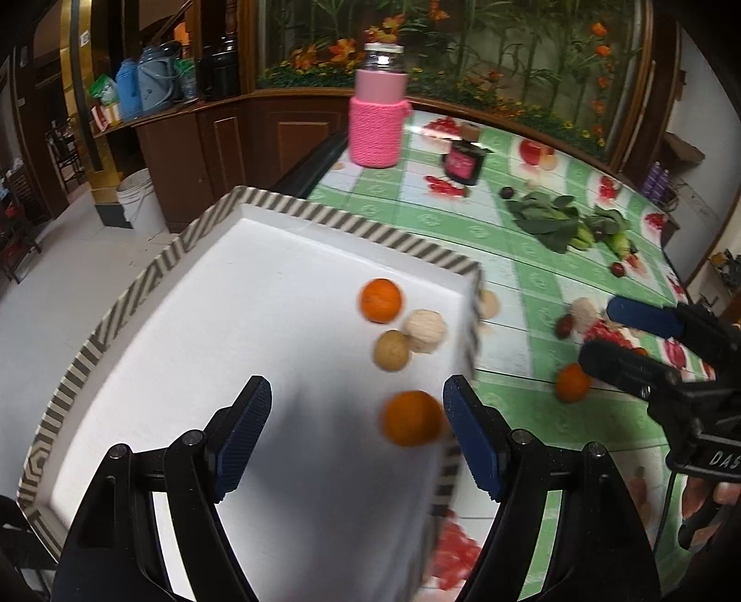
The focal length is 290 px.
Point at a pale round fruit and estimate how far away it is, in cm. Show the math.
Pixel: (425, 330)
Opposite edges: (414, 310), (435, 349)
Apparent span = sqrt((435 - 414)^2 + (349 - 310)^2) = 44 px
Actual span: about 3.0 cm
Depth = focal length * actual span / apparent span = 290 * 3.0 / 44 = 19.8 cm
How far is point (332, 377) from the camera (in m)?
0.175
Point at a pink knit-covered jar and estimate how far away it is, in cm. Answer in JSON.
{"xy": [376, 125], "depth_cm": 32.8}
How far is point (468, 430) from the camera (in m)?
0.084
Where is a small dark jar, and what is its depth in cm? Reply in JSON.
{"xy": [461, 163], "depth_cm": 35.8}
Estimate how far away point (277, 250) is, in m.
0.235
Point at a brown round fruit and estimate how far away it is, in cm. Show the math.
Pixel: (392, 350)
Opposite edges: (388, 371), (396, 330)
Apparent span = sqrt((396 - 388)^2 + (371 - 330)^2) = 42 px
Actual span: about 2.6 cm
Depth = focal length * actual span / apparent span = 290 * 2.6 / 42 = 18.0 cm
